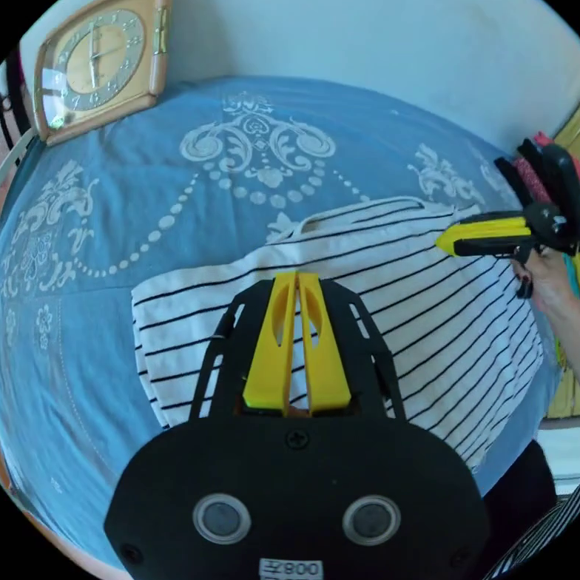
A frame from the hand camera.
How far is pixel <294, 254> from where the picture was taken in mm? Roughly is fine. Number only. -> 266
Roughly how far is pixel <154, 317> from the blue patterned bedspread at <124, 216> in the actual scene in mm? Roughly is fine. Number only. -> 188
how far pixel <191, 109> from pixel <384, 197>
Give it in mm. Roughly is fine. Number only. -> 494
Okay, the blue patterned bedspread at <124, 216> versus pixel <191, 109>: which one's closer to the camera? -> blue patterned bedspread at <124, 216>
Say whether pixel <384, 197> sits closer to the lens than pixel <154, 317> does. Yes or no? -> No.
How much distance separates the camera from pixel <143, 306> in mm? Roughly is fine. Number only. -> 211
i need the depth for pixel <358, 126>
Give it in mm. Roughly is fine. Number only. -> 418
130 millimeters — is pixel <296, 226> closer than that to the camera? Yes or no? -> No.
